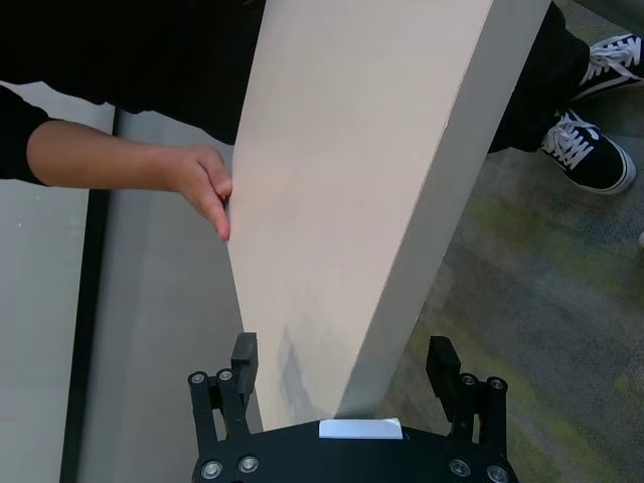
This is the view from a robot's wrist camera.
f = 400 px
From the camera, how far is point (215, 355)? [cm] 149.9 cm
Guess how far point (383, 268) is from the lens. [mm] 116 mm
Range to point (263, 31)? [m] 0.406 m
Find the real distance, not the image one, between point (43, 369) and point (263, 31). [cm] 138.6 cm
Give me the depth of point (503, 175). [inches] 42.0 in
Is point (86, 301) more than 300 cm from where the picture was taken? no
